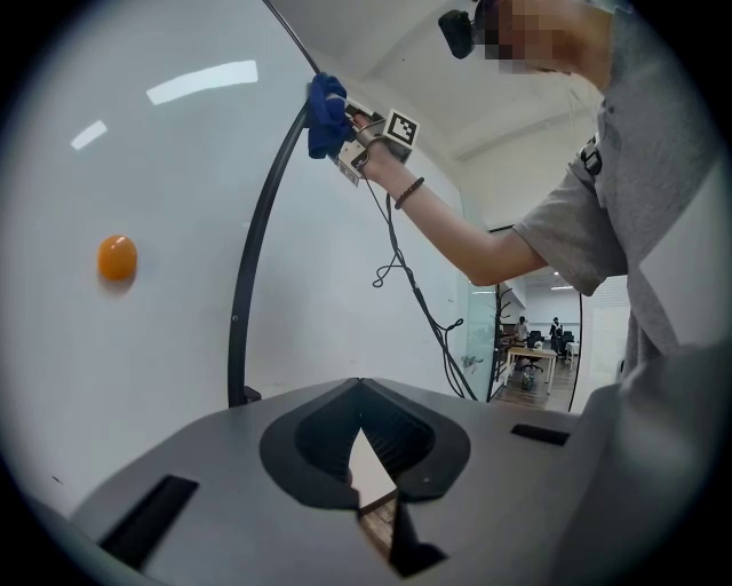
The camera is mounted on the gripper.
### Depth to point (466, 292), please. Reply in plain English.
Point (466, 292) is at a depth of 131.5 centimeters.

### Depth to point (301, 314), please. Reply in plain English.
Point (301, 314) is at a depth of 55.5 centimeters.

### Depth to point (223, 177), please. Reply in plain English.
Point (223, 177) is at a depth of 40.2 centimeters.

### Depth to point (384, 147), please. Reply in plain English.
Point (384, 147) is at a depth of 26.0 centimeters.

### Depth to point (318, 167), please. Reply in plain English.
Point (318, 167) is at a depth of 61.9 centimeters.

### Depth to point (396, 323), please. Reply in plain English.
Point (396, 323) is at a depth of 81.2 centimeters.

